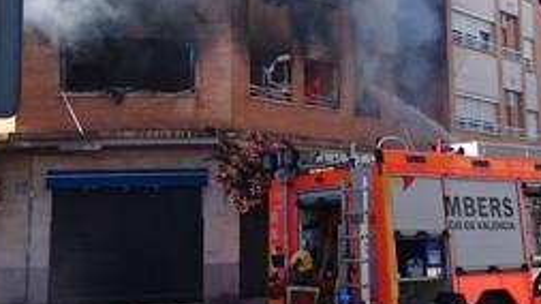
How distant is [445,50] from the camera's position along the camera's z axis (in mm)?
22193

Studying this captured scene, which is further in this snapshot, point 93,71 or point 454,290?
point 93,71

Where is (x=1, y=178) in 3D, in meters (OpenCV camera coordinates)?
(-5.06, 0.49, 16.43)

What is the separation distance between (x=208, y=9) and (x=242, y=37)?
84 centimetres

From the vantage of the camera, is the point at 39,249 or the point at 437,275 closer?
the point at 437,275

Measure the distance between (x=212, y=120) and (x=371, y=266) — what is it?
27.7 ft

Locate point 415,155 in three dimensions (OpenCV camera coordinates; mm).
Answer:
(1424, 28, 8411)

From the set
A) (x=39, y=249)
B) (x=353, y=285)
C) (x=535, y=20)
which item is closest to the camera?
(x=353, y=285)

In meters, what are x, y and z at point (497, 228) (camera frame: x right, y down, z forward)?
(2.38, 0.79, 9.07)

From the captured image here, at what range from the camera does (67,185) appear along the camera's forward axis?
15.9 meters

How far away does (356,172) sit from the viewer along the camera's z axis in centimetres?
823

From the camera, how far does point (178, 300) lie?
16.0m

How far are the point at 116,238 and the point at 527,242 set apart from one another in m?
8.81

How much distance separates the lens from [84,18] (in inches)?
623

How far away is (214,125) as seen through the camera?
16.0 meters

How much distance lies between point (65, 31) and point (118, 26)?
0.97 m

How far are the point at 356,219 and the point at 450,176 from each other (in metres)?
1.21

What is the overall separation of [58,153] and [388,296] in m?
9.55

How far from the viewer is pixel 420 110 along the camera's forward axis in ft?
68.7

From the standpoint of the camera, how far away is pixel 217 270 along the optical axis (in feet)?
52.4

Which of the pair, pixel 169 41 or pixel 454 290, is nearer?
pixel 454 290

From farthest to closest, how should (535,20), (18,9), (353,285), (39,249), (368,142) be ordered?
(535,20) > (368,142) > (39,249) > (353,285) > (18,9)

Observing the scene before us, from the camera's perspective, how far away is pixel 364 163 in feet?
26.9
